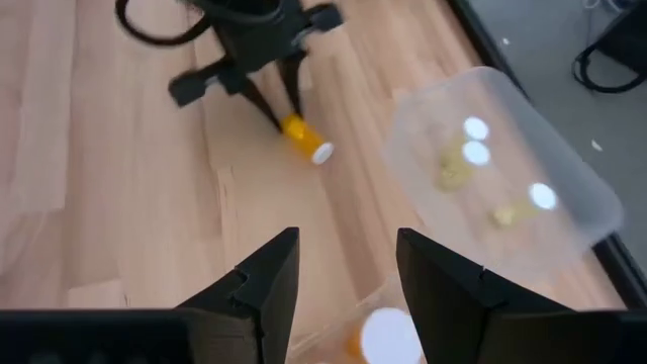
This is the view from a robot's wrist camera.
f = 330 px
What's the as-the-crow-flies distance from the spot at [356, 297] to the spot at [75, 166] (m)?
0.306 m
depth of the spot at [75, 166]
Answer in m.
0.326 m
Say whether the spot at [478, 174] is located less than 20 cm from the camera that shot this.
No
